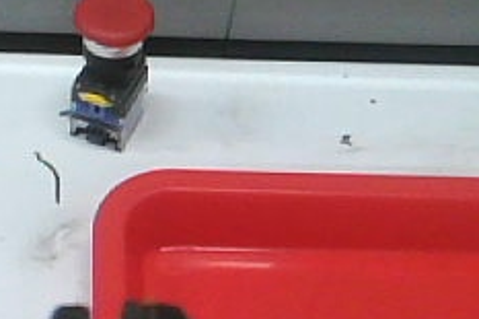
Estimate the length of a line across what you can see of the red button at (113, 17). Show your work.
True size ≈ 3.6 cm
Edge pixels: (75, 17), (153, 17)
Size in pixels = 153 − 75 = 78 px
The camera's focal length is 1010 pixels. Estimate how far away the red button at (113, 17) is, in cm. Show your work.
Depth = focal length × true size / size in pixels = 1010 × 3.6 / 78 = 46.6 cm
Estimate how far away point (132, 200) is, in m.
0.45
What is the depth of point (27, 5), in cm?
54.3
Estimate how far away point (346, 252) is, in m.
0.47
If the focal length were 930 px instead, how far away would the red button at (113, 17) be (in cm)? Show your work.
Depth = focal length × true size / size in pixels = 930 × 3.6 / 78 = 42.9 cm
